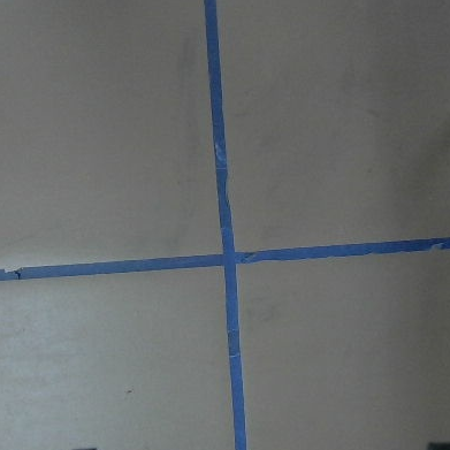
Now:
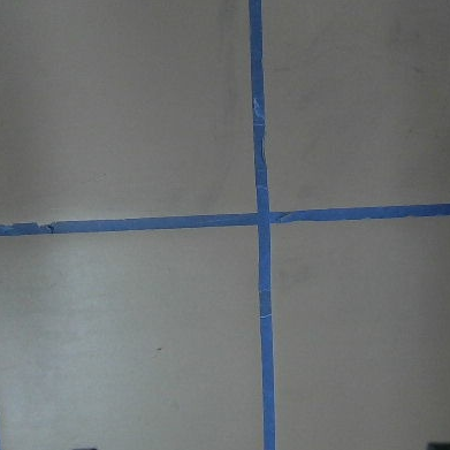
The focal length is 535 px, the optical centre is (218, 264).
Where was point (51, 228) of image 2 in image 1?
[18, 274]
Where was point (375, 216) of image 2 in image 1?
[338, 254]
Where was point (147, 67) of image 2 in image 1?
[111, 115]
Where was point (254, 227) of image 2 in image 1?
[221, 268]
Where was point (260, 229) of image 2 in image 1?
[226, 270]
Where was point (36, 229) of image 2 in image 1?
[3, 275]
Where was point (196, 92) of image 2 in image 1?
[159, 138]
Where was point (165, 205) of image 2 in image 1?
[131, 248]
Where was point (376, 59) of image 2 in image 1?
[333, 103]
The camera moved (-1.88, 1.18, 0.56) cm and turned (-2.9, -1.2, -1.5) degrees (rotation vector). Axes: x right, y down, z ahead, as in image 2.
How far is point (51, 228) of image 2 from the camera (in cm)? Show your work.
Match in image 1: (18, 274)
Lens distortion: small
With the camera's turn undone = (18, 274) rotated by (2.9, 1.2, 1.5) degrees = (31, 242)
Disparity in x = 31 - 51 = -20 px
Pixels from centre = 31 - 218 = -187 px
Depth = (focal length * move right - pixels from centre * move ahead) / disparity = (535 * (-1.88) - (-187) * 0.56) / (-20) = (-1005.8 - (-104.72)) / (-20) = -901.08 / (-20) = 45.1 cm
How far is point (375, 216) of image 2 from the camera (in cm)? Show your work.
Match in image 1: (338, 254)
Lens distortion: small
With the camera's turn undone = (338, 254) rotated by (2.9, 1.2, 1.5) degrees = (351, 230)
Disparity in x = 351 - 375 = -24 px
Pixels from centre = 351 - 218 = 133 px
Depth = (focal length * move right - pixels from centre * move ahead) / disparity = (535 * (-1.88) - 133 * 0.56) / (-24) = (-1005.8 - 74.48) / (-24) = -1080.28 / (-24) = 45.0 cm
